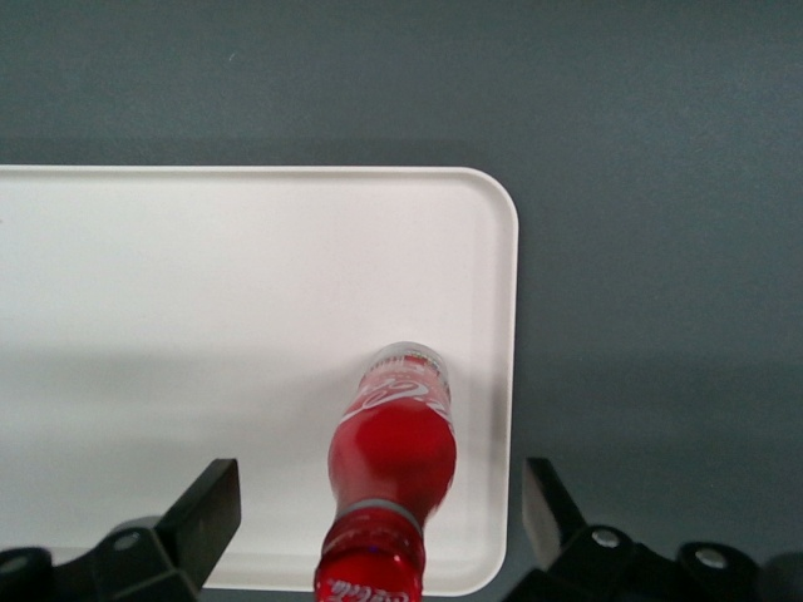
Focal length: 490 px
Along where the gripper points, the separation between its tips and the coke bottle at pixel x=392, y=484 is 7 millimetres.
